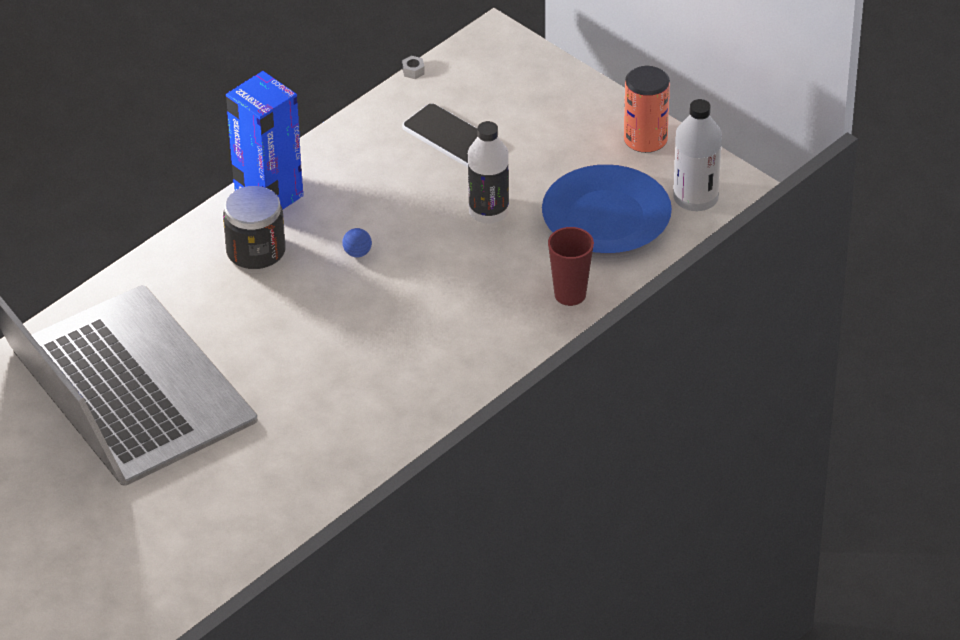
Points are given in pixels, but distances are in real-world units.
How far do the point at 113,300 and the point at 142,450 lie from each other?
0.300m

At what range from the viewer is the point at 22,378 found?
468.5 centimetres

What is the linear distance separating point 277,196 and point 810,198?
765 millimetres

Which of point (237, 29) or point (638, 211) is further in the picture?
point (237, 29)

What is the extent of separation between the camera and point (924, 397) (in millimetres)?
5925

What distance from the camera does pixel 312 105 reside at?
21.321 feet

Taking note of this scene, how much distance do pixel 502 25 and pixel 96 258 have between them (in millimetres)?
1285

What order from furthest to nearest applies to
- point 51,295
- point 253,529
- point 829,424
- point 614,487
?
point 51,295, point 829,424, point 614,487, point 253,529

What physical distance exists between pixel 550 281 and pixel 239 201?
18.19 inches

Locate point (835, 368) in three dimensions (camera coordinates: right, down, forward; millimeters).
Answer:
(545, 74, 5115)

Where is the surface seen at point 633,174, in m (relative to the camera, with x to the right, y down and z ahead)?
(0.227, -0.216, 4.946)

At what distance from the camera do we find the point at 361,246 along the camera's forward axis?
4821 millimetres

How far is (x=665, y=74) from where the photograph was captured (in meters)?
4.942

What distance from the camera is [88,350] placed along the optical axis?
4.704 metres

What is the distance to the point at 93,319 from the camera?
15.581 ft

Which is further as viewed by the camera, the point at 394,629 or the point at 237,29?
the point at 237,29

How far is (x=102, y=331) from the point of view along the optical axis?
15.519 ft
